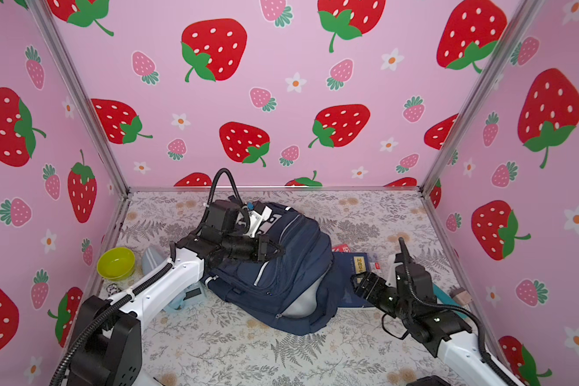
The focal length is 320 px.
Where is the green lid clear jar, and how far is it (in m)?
(116, 266), 1.009 m
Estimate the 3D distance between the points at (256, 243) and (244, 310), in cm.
26.6
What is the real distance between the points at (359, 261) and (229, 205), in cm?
52.8
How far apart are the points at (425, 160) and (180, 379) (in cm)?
109.6
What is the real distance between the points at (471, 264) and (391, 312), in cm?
50.8
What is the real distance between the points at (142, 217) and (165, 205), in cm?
9.3
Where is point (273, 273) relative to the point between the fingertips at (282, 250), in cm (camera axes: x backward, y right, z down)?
0.9, -2.5, 5.7
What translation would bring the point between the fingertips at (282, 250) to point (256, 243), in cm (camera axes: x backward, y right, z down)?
8.0, -6.6, -2.5
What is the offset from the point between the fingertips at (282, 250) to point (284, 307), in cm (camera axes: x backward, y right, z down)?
-0.7, 0.5, 14.3
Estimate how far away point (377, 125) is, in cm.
107.9
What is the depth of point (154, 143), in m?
1.123
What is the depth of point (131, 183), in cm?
125.6
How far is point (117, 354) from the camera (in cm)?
43.7
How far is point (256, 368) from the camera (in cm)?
82.6
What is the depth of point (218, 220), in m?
0.661
